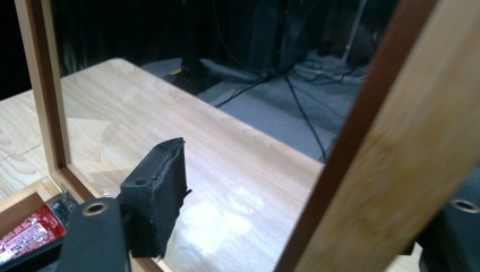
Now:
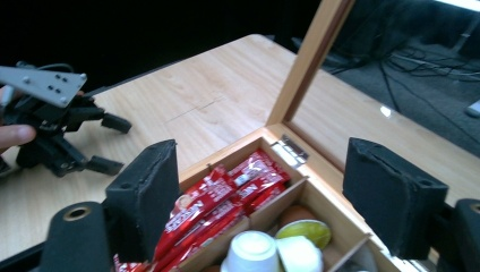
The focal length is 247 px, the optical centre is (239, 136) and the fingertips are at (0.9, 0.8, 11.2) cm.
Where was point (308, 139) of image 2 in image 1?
[81, 188]
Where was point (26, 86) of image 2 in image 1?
out of view
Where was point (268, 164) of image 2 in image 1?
[51, 228]
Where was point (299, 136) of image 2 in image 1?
[73, 185]
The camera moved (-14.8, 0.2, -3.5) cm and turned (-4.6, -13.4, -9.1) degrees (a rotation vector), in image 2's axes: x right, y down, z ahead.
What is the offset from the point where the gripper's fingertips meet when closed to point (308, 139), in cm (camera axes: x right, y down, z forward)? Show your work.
Same point in image 1: (81, 188)
Lens distortion: small
Without the rotation = (81, 188) rotated by (4.6, 13.4, 9.1) degrees = (150, 145)
Disparity in x = 150 - 308 = -158 px
Pixels from centre = 150 - 239 = -89 px
Depth = (focal length · move right - pixels from centre · move ahead) / disparity = (247 · (-14.8) - (-89) · (-3.5)) / (-158) = (-3655.6 - 311.5) / (-158) = -3967.1 / (-158) = 25.1 cm
Right of the camera = (x - centre x) · depth / focal length = (308 - 239) · 25.1 / 247 = 7.0 cm
Down from the camera = (y - centre y) · depth / focal length = (139 - 136) · 25.1 / 247 = 0.3 cm
Offset = (right, down, depth) - fingertips = (7.0, 0.3, 25.1) - (0.9, 0.8, 11.2) = (6.1, -0.5, 13.9) cm
Would the fingertips close on that exact spot? no
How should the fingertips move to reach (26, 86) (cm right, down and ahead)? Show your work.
Same point in image 1: out of view, so can't triangulate
Estimated depth ≈ 24.3 cm
Right of the camera ≈ -21.2 cm
Down from the camera ≈ -5.0 cm
Offset = (right, down, depth) - fingertips = (-21.2, -5.0, 24.3) - (0.9, 0.8, 11.2) = (-22.1, -5.8, 13.1) cm
Would the fingertips close on that exact spot? no
